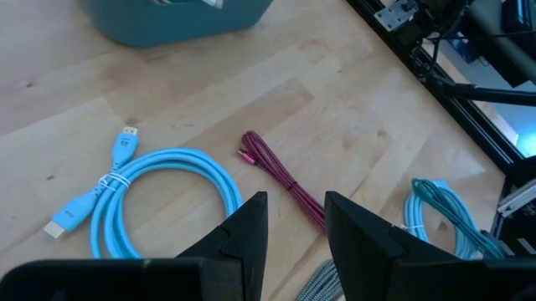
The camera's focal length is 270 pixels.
Aligning with the teal bin at (144, 23). Lateral correction? Vertical correction, in cm? Leave out the unit. Use signs: + is left and down.
15.2, -8.9
How far in front of the end effector tip, along its axis, is the teal bin at (144, 23), in cm? Leave out the unit.
23.5
